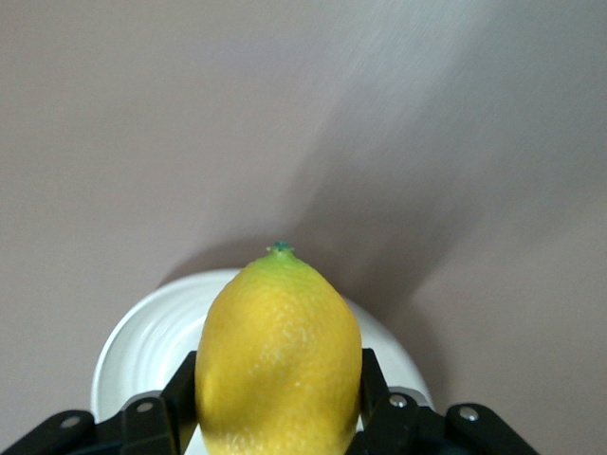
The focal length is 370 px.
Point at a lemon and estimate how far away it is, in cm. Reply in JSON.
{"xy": [279, 360], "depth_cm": 10.9}
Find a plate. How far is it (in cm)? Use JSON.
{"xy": [156, 334], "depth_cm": 21.2}
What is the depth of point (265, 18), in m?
0.181
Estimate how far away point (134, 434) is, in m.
0.095
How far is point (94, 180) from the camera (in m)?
0.214
